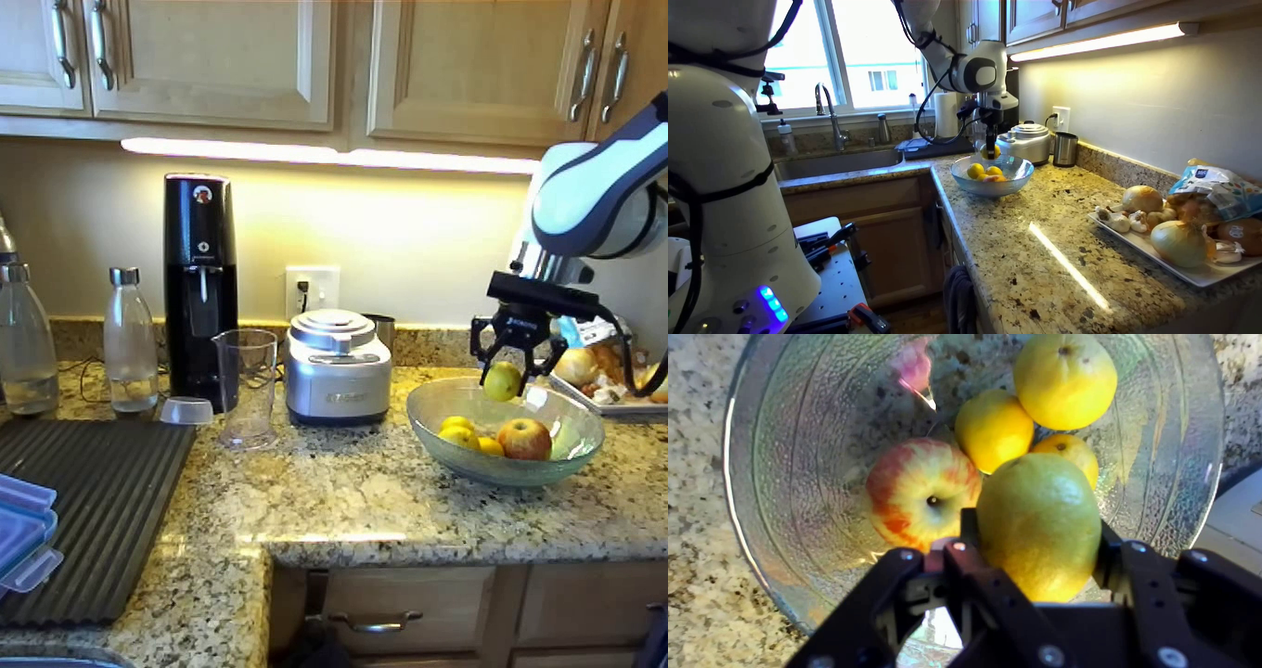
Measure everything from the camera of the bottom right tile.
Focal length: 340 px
The red-yellow apple at column 924, row 492 — depth?
[1] 168.7 cm
[2] 85.4 cm
[3] 43.2 cm
[4] 21.9 cm
Answer:
4
Tell me if the spot at column 710, row 445 is nearer to the camera than 10 cm.
[1] No
[2] Yes
Answer:
1
The spot at column 750, row 543 vs the spot at column 700, row 511: is the first one farther from the camera?
[1] Yes
[2] No
Answer:
2
Checking: how far is the spot at column 1187, row 639 from my camera right now?
[1] 7.3 cm
[2] 4.2 cm
[3] 2.4 cm
[4] 1.4 cm
Answer:
1
